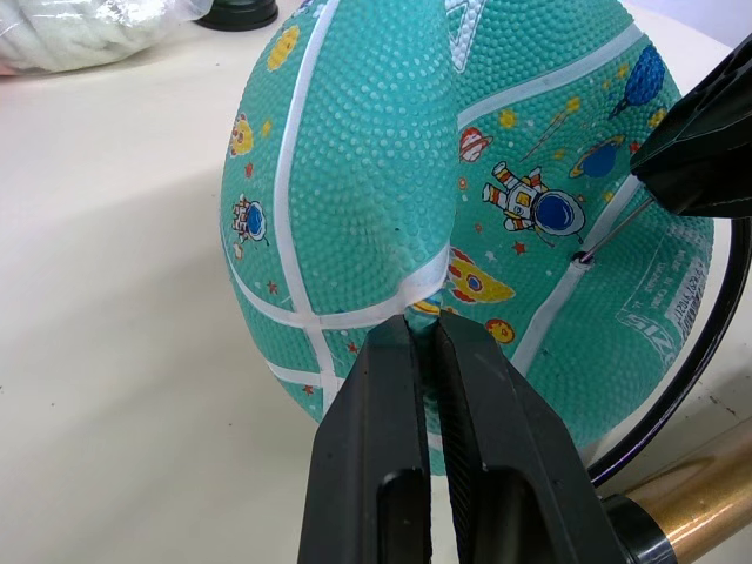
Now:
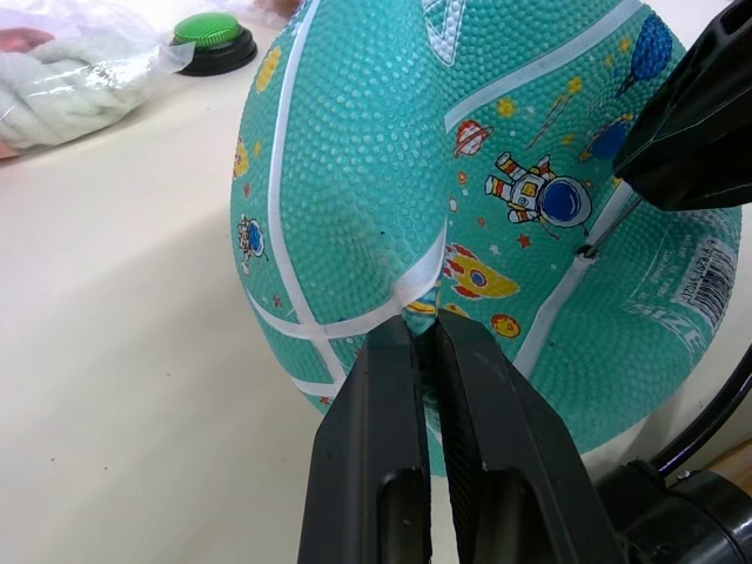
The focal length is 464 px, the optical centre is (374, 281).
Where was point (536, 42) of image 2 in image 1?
[543, 60]
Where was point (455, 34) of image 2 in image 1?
[468, 42]
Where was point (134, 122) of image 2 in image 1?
[141, 64]
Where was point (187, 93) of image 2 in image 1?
[200, 44]
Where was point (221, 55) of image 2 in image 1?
[240, 12]
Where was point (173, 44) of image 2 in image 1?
out of view
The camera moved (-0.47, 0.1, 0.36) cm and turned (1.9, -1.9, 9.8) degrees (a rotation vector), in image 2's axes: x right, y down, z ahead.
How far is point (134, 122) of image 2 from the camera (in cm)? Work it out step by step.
Same point in image 1: (141, 64)
Lens distortion: small
Without the rotation = (141, 64) rotated by (-1.9, 1.9, -9.8) degrees = (132, 126)
Parallax in y = 126 − 122 = 4 px, too small to triangulate
Depth ≈ 37.7 cm
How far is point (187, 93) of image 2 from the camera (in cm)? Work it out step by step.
Same point in image 1: (200, 44)
Lens distortion: small
Without the rotation = (200, 44) rotated by (-1.9, 1.9, -9.8) degrees = (184, 97)
Parallax in y = 97 − 93 = 4 px, too small to triangulate
Depth ≈ 41.1 cm
